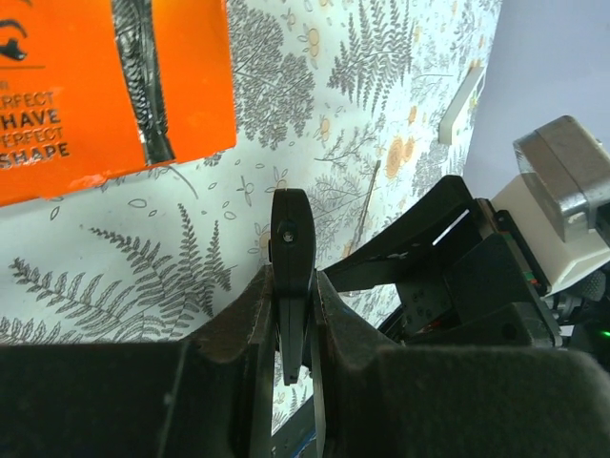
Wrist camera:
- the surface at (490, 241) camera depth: 19.2 centimeters
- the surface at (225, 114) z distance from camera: 16.0 centimeters
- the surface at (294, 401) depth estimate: 35.2 centimeters
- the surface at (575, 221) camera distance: 15.0 centimeters
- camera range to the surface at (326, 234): 31.7 centimeters
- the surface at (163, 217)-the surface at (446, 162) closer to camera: The surface at (163, 217)
